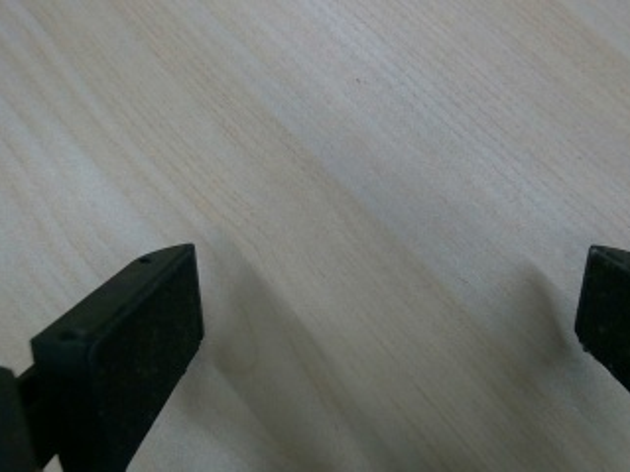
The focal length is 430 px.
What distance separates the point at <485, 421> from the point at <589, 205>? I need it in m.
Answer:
About 0.064 m
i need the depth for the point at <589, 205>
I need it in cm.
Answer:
About 11.1 cm
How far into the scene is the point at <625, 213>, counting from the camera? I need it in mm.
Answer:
About 109 mm
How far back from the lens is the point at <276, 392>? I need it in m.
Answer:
About 0.111 m
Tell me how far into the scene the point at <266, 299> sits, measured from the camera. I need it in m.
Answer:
About 0.116 m
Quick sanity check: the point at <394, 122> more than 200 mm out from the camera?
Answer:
No
